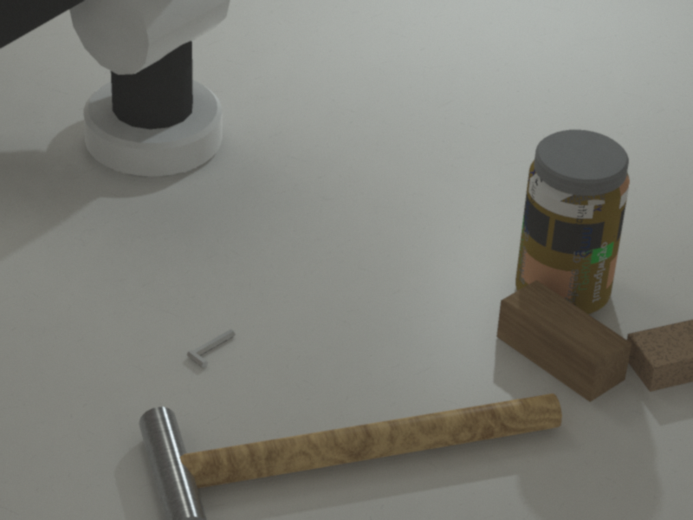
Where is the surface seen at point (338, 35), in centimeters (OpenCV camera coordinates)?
(-0.8, -21.4, 175.7)

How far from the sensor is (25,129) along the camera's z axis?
5.282ft

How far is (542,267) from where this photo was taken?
1407 mm

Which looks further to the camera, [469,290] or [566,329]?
[469,290]

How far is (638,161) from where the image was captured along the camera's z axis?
1.610m

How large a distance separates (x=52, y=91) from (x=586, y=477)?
0.645 meters

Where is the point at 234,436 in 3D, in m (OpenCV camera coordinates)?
(-0.080, 0.126, 1.314)

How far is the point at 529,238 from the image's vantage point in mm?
1406

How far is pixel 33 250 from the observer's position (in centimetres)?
147.5

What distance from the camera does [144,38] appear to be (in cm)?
146.8

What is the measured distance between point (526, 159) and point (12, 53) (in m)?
0.490

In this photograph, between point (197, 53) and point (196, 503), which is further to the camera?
point (197, 53)

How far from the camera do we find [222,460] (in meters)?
1.259

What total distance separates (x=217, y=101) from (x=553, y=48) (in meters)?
0.353

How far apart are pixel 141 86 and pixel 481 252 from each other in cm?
31.5

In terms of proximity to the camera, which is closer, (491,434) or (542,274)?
(491,434)

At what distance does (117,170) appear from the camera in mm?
1559
